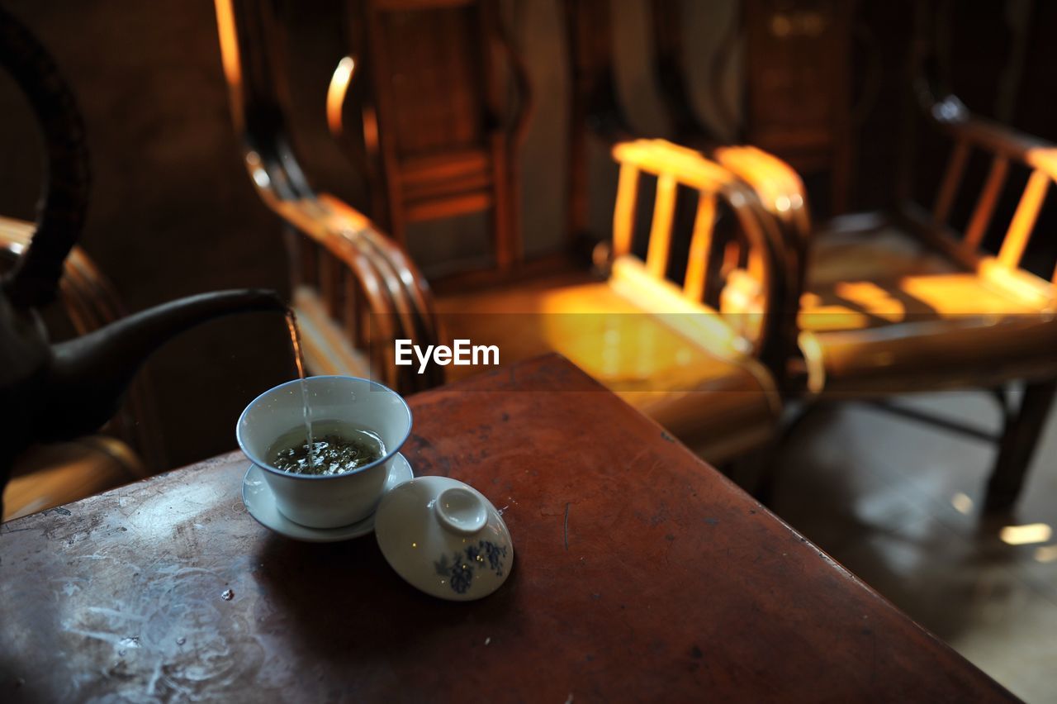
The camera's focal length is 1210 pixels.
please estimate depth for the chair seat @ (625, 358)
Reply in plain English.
49.6in, roughly.

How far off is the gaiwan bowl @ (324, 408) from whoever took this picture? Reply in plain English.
That's 30.7in.

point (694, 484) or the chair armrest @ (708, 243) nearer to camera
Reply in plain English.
Point (694, 484) is the nearer one.

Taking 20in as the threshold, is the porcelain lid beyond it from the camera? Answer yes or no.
yes

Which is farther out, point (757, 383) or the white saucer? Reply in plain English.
I think point (757, 383).

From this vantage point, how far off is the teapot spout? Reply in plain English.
It's 29.8in away.

